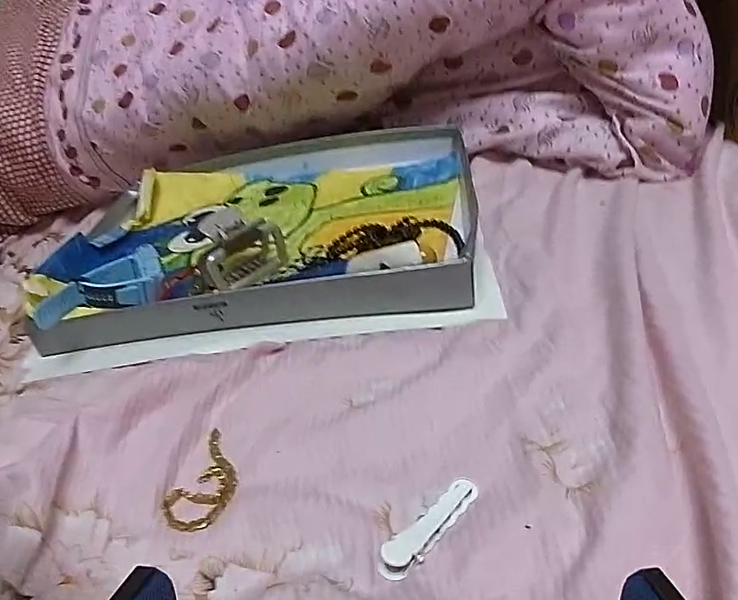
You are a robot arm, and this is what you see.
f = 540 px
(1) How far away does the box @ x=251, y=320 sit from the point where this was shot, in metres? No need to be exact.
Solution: I'd estimate 0.34 metres.
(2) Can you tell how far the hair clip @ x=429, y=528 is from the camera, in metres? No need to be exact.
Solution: About 0.20 metres from the camera.
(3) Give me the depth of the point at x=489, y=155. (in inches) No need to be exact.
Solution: The depth is 20 inches.
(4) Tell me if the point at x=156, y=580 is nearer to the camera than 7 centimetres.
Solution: no
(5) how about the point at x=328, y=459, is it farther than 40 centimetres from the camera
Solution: no
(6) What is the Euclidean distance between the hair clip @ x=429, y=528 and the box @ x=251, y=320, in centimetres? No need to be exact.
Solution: It comes to 19 centimetres.
